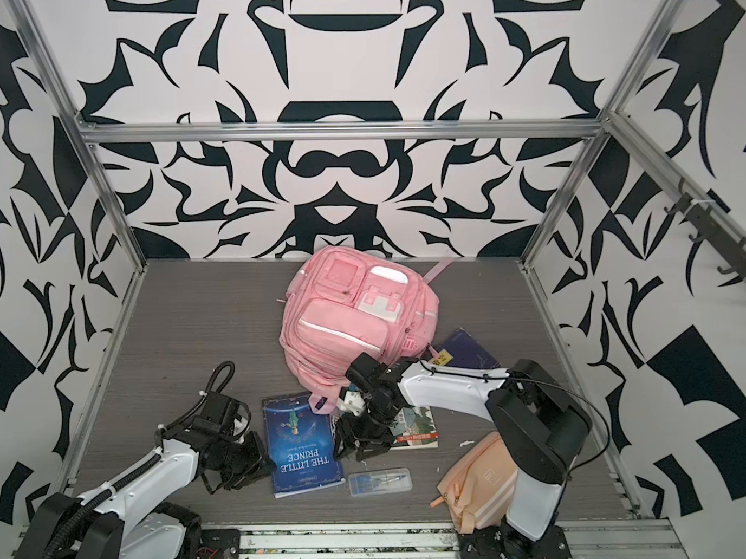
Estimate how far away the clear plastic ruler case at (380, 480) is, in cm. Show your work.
True size ~ 13.1 cm
Endpoints: (348, 485), (411, 476)
Size in the image = sqrt((411 - 348)**2 + (485 - 476)**2) = 64 px
Focal length ~ 410 px
Distance from the camera = focal length * true size / size in the image = 410 * 13.1 / 64 = 83.9 cm
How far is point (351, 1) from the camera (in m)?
0.779
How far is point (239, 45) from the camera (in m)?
0.837
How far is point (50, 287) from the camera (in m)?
0.887
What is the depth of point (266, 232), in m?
1.208
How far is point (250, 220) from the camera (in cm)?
118.2
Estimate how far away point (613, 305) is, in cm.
93.6
